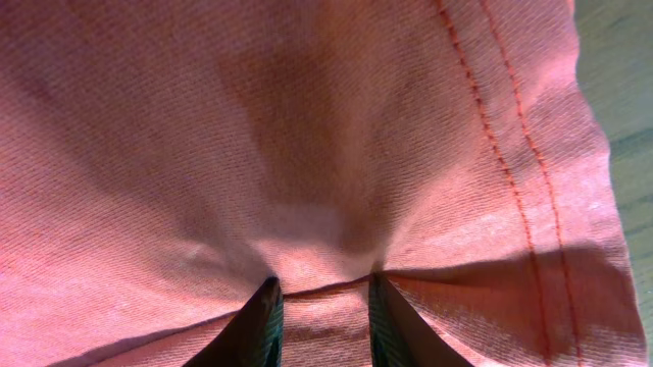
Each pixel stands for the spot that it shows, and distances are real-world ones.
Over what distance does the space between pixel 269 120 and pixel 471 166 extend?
0.048 meters

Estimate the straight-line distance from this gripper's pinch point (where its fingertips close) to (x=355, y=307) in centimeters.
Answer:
1.2

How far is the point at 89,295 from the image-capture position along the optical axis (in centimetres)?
8.9

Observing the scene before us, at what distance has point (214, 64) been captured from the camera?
0.197 feet

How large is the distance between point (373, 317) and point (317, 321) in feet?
0.072

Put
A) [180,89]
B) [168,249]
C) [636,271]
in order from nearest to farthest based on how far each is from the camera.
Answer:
[180,89] → [168,249] → [636,271]

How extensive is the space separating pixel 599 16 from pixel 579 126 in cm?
2.3

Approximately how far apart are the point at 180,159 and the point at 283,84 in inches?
1.07

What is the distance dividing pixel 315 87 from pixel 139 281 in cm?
6.8

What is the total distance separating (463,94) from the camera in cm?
6.8

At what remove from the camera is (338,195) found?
3.06 inches

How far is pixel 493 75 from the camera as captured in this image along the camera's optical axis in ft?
0.216

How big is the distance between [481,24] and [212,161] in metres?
0.059

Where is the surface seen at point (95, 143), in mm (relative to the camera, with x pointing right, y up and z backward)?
(-46, 8, -66)

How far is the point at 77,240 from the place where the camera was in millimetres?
77

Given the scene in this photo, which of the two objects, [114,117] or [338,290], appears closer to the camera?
[114,117]

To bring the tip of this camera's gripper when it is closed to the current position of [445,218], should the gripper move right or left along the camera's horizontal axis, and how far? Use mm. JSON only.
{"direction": "right", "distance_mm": 32}

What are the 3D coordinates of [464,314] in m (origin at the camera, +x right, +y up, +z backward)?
(0.042, -0.040, -0.098)

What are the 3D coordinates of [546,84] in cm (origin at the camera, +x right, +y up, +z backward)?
(4.6, 2.0, -6.8)

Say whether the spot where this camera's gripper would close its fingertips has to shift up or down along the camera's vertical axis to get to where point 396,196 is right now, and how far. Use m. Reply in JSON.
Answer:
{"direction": "up", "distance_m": 0.032}

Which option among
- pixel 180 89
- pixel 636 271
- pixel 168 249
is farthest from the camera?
pixel 636 271

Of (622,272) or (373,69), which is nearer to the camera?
(373,69)

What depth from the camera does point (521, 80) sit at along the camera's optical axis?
2.64 inches

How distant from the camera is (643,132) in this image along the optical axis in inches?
3.09

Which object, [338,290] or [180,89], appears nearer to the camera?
[180,89]

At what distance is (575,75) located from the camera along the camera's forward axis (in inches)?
2.72

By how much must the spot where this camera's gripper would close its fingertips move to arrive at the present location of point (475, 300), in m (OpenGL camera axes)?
(0.046, -0.001, -0.004)
